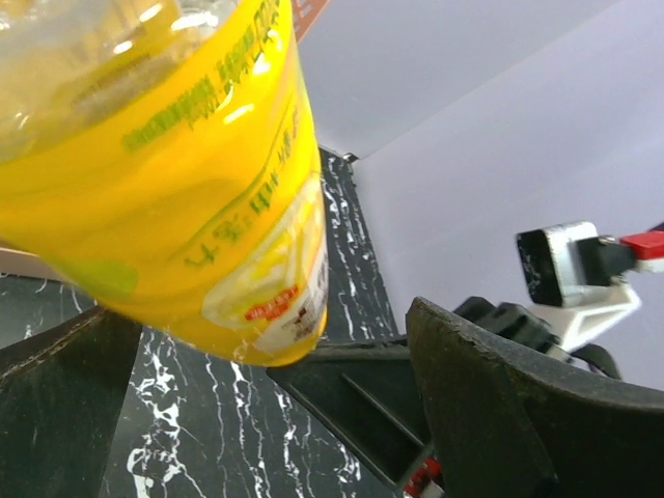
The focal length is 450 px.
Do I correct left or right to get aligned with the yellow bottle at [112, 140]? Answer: left
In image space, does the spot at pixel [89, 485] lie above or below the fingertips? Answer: below
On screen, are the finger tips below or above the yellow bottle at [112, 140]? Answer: below
